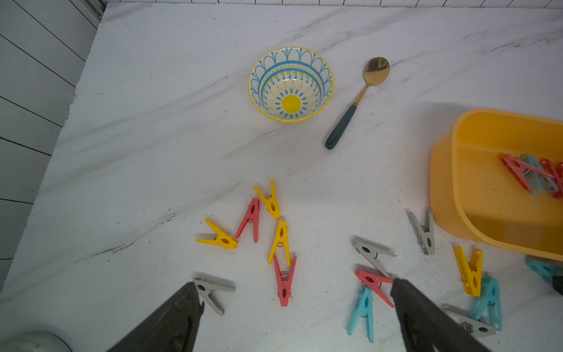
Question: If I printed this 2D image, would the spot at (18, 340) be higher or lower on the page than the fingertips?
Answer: Lower

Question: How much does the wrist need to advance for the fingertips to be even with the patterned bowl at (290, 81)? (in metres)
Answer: 0.290 metres

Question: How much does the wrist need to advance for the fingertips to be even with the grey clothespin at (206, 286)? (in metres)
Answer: 0.100 metres

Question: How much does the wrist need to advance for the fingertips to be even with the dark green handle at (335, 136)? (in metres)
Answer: 0.231 metres

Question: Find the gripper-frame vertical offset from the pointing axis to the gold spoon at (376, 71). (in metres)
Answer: Up 0.086 metres

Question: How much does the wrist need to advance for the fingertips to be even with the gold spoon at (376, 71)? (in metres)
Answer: 0.303 metres

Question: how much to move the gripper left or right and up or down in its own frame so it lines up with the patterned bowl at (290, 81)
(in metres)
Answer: Right 0.003 metres and up 0.072 metres

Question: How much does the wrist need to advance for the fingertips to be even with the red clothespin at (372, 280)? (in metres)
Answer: 0.106 metres

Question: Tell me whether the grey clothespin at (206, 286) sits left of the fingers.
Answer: Yes

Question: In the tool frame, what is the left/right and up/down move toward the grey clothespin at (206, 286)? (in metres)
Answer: Left 0.103 metres and down 0.139 metres

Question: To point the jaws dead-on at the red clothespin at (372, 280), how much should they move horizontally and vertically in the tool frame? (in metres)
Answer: Right 0.107 metres and down 0.137 metres

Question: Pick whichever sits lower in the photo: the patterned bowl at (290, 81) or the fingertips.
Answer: The fingertips

